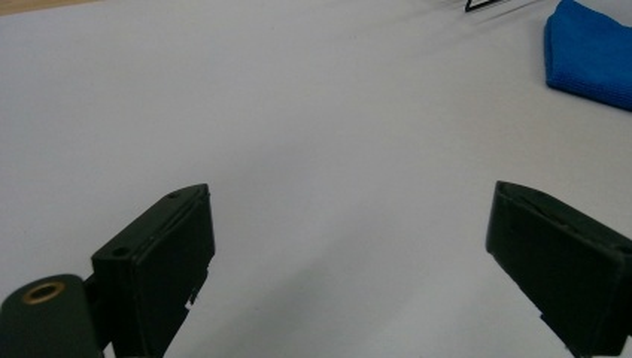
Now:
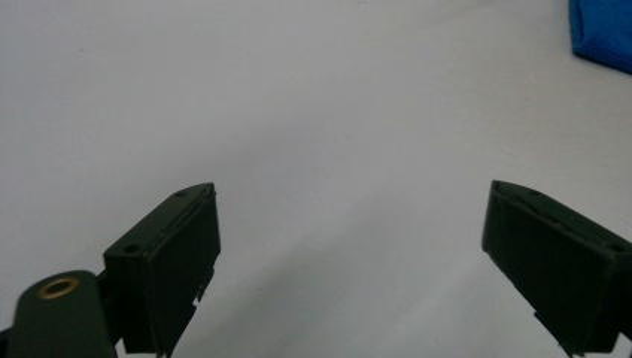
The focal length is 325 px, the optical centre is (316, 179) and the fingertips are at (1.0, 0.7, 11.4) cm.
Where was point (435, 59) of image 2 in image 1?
[421, 89]
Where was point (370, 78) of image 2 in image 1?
[360, 104]
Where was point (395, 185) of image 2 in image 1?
[383, 203]
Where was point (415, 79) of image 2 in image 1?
[402, 107]
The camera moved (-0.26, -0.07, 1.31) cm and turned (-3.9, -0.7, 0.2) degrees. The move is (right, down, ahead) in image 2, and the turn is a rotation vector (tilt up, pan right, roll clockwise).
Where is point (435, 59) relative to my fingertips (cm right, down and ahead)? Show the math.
In image 1: (421, 89)
Lens distortion: small
Without the rotation = (421, 89) rotated by (3.9, 0.7, -0.2) degrees = (427, 64)
Shift in x = 427 - 435 = -8 px, too small to triangulate
Depth by eye ≈ 24.2 cm
Right of the camera = (x - centre x) × depth / focal length = (435 - 316) × 24.2 / 325 = 8.9 cm
Down from the camera = (y - centre y) × depth / focal length = (59 - 179) × 24.2 / 325 = -8.9 cm
Offset = (right, down, depth) - fingertips = (8.9, -8.9, 24.2) - (1.0, 0.7, 11.4) = (7.9, -9.6, 12.8) cm
Between the fingers? no
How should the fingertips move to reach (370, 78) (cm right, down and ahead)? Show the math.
In image 1: (360, 104)
Lens distortion: small
Without the rotation = (360, 104) rotated by (3.9, 0.7, -0.2) degrees = (365, 80)
Shift in x = 365 - 370 = -5 px, too small to triangulate
Depth by eye ≈ 22.3 cm
Right of the camera = (x - centre x) × depth / focal length = (370 - 316) × 22.3 / 325 = 3.7 cm
Down from the camera = (y - centre y) × depth / focal length = (78 - 179) × 22.3 / 325 = -6.9 cm
Offset = (right, down, depth) - fingertips = (3.7, -6.9, 22.3) - (1.0, 0.7, 11.4) = (2.7, -7.6, 10.9) cm
Between the fingers? no
